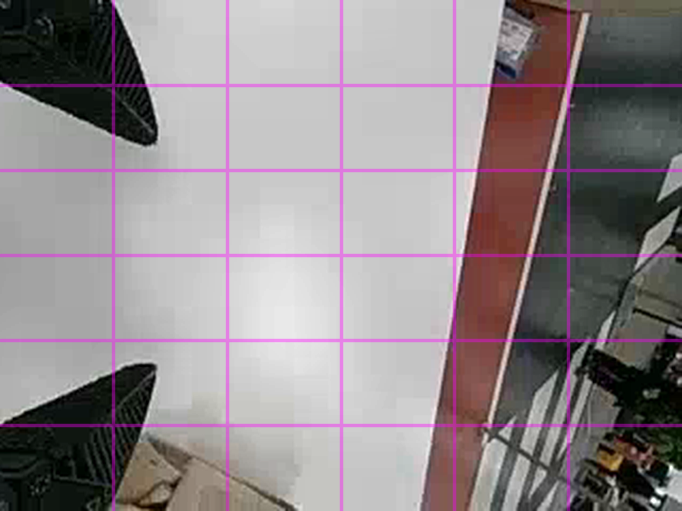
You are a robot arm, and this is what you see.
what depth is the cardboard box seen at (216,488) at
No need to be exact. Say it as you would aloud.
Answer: thirty-three centimetres
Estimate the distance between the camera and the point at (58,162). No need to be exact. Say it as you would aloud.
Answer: twenty-one centimetres
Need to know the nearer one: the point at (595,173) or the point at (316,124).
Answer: the point at (316,124)
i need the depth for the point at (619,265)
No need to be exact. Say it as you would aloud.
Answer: five hundred eighteen centimetres
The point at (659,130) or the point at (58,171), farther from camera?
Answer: the point at (659,130)
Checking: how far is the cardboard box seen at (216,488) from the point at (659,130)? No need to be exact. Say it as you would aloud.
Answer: five hundred fifty-five centimetres
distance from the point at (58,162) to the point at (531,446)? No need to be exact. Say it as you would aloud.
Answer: five hundred forty-nine centimetres
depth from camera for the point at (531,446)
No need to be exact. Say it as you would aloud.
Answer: four hundred eighty-three centimetres
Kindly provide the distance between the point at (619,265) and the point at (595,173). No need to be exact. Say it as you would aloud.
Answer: two hundred eighteen centimetres
